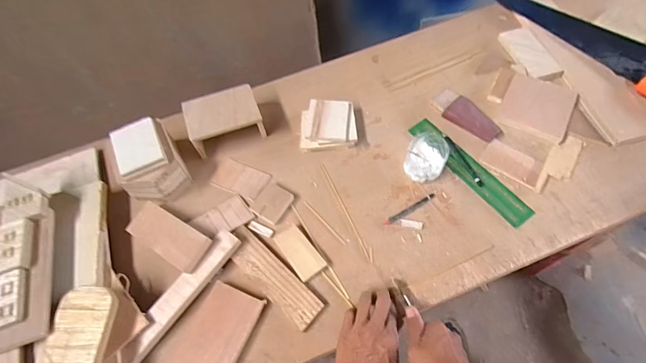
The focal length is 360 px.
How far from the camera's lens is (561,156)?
63.6 cm

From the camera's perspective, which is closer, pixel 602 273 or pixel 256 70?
pixel 256 70

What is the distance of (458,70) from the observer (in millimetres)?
745

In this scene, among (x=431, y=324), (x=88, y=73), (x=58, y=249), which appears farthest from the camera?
(x=88, y=73)

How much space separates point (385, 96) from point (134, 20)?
61.2 centimetres

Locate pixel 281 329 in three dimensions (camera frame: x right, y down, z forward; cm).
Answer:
(-6.1, 21.7, 53.3)

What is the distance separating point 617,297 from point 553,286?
210 mm

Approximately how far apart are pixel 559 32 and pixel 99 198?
3.123 ft

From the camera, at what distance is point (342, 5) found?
1080 mm

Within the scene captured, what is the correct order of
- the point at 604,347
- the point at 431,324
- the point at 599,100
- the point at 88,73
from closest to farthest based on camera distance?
1. the point at 431,324
2. the point at 599,100
3. the point at 88,73
4. the point at 604,347

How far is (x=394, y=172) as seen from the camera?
0.654m

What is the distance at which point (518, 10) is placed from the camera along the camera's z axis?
2.676 feet

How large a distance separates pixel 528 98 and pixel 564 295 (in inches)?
35.23

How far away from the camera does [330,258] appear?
0.583 meters

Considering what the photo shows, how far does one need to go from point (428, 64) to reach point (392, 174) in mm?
272

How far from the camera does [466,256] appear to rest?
577 mm

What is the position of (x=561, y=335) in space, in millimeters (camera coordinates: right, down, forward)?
(791, 512, 1210)

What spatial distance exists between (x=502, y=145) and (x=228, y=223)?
0.502 metres

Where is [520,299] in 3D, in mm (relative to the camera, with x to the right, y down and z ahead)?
(688, 410, 1269)

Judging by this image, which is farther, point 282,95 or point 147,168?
point 282,95

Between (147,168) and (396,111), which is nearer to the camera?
(147,168)

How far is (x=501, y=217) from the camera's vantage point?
60.4cm

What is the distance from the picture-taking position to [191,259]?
0.549m
